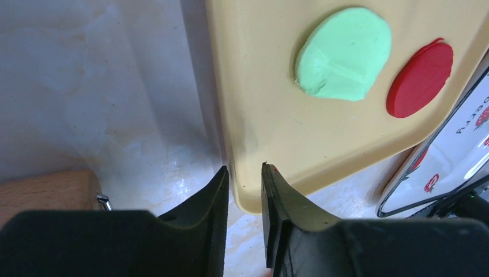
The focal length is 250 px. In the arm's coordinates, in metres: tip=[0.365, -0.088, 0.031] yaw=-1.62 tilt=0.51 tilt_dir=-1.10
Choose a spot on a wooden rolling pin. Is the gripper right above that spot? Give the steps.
Wooden rolling pin: pixel (45, 190)
Going straight down, the gripper lands at: (239, 157)
Gap right in the picture ≈ -0.090 m
Gap up in the picture ≈ 0.030 m (as if seen from straight overhead; perspective puts the point's pixel below the landing spot)
Picture right, in the arm's axes = (cos(yaw), sin(yaw)) = (cos(-1.62), sin(-1.62)) = (-0.049, -0.999)
Picture up, in the arm's axes = (-sin(yaw), cos(yaw)) = (0.999, -0.049)
Move = gap right * picture right + gap up * picture up = -0.090 * (-0.049, -0.999) + 0.030 * (0.999, -0.049) = (0.034, 0.088) m
Goal = tip + move = (0.365, -0.088) + (0.034, 0.088) = (0.399, 0.000) m
Length of the move = sqrt(0.034^2 + 0.088^2) = 0.094 m
Lined up (within 0.02 m)? 0.094 >= 0.02, so no
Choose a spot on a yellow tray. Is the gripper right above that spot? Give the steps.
Yellow tray: pixel (277, 116)
Going straight down, the gripper lands at: (239, 157)
Gap right in the picture ≈ 0.026 m
Gap up in the picture ≈ 0.024 m
Picture right, in the arm's axes = (cos(yaw), sin(yaw)) = (cos(-1.62), sin(-1.62)) = (-0.049, -0.999)
Picture up, in the arm's axes = (-sin(yaw), cos(yaw)) = (0.999, -0.049)
Move = gap right * picture right + gap up * picture up = 0.026 * (-0.049, -0.999) + 0.024 * (0.999, -0.049) = (0.023, -0.027) m
Goal = tip + move = (0.365, -0.088) + (0.023, -0.027) = (0.388, -0.115) m
Length of the move = sqrt(0.023^2 + (-0.027)^2) = 0.035 m
Lined up (within 0.02 m)? 0.035 >= 0.02, so no
